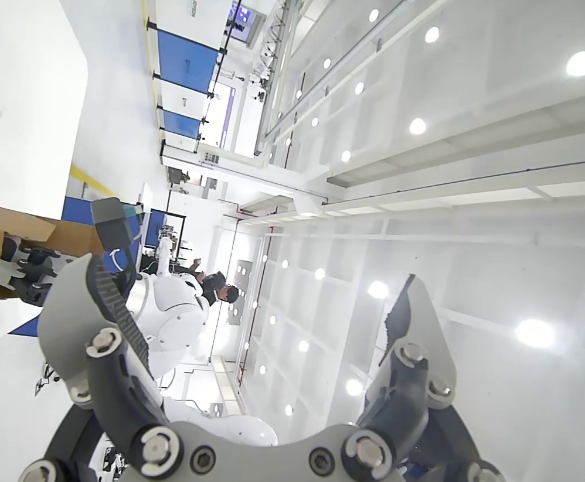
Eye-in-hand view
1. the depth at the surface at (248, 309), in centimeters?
I'd estimate 775.5 cm.
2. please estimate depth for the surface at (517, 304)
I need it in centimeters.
Its depth is about 334.4 cm.
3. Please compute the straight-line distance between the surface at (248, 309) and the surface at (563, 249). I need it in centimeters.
They're about 648.3 cm apart.
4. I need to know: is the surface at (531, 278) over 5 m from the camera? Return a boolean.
False
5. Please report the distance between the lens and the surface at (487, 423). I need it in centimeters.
About 329.3 cm.
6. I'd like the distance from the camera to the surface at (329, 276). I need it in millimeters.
Estimated at 5863 mm.
